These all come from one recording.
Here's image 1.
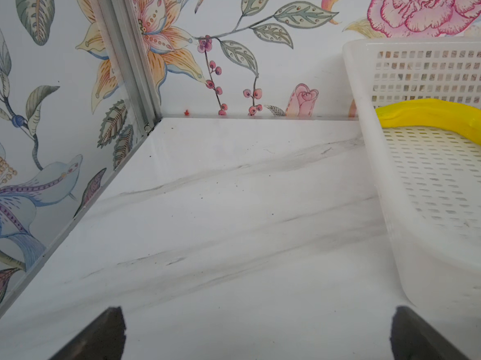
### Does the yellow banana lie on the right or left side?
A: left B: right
B

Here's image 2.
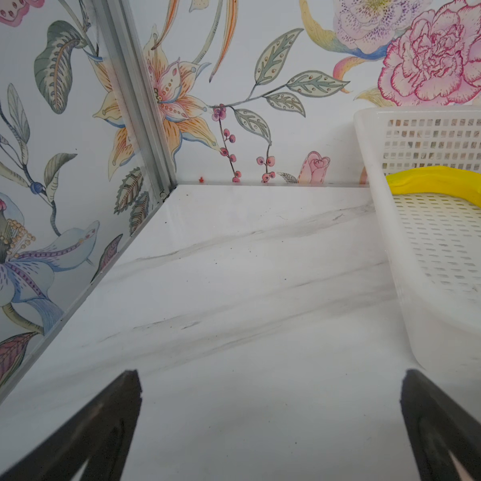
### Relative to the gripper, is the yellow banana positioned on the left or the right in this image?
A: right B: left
A

